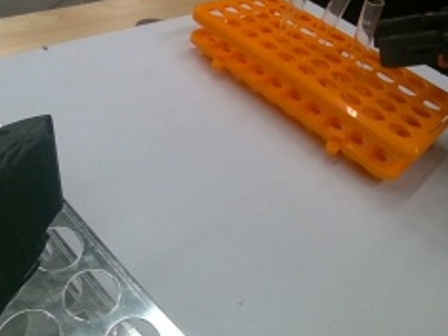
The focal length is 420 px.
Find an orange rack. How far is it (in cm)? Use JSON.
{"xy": [372, 107], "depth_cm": 33.2}
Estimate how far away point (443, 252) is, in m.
0.29
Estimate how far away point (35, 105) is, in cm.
32.1
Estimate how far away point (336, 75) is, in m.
0.36
